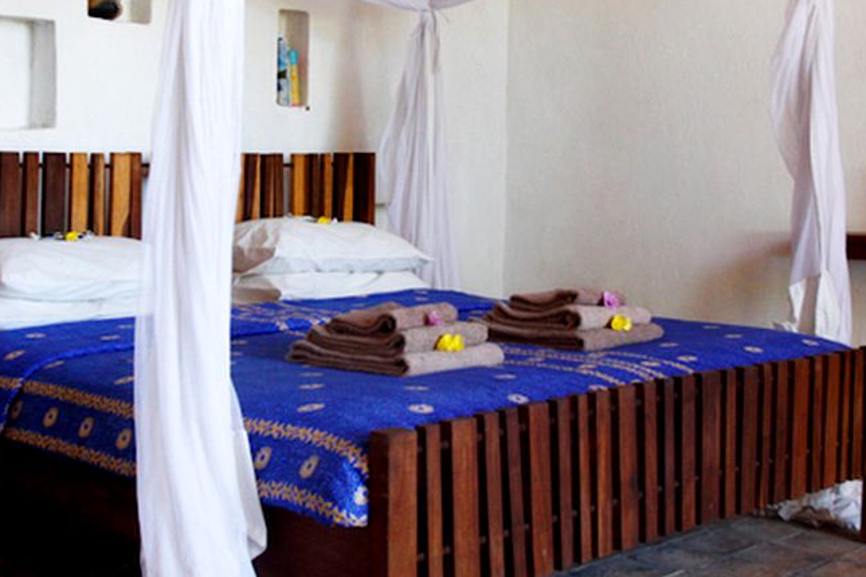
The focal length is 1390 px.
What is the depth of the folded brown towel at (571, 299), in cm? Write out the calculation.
Opposite edges: (505, 304), (622, 296)
True span ≈ 32.3 cm
Span in the image = √((622 - 505)² + (304 - 296)²) = 117 px
Depth = focal length · true span / span in the image = 1390 · 32.3 / 117 = 383.7 cm
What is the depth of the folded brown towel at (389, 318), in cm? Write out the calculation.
Opposite edges: (324, 329), (455, 307)
True span ≈ 32.3 cm
Span in the image = √((455 - 324)² + (329 - 307)²) = 133 px
Depth = focal length · true span / span in the image = 1390 · 32.3 / 133 = 337.6 cm
